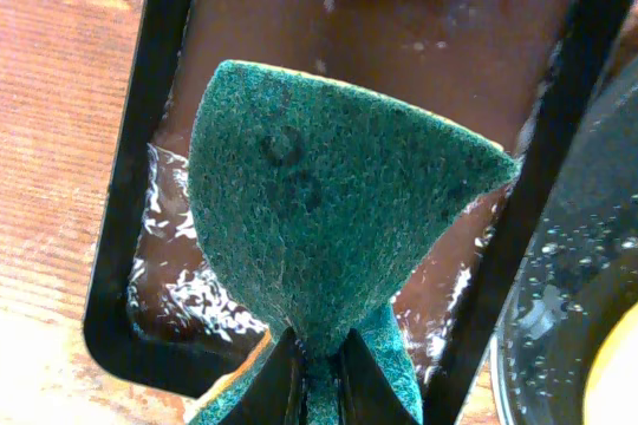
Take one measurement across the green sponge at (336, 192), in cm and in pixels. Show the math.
Real size ≈ 6.2 cm
Edge pixels: (215, 72), (413, 268)
Apparent size = sqrt((413 - 215)^2 + (268 - 72)^2) = 279 px
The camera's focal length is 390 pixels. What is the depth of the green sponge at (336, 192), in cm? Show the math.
Depth = focal length * real size / apparent size = 390 * 6.2 / 279 = 8.7 cm
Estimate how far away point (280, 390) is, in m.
0.06
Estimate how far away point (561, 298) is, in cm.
20.5
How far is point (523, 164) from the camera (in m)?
0.19
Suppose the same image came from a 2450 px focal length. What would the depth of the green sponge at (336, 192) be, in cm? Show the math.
Depth = focal length * real size / apparent size = 2450 * 6.2 / 279 = 54.4 cm
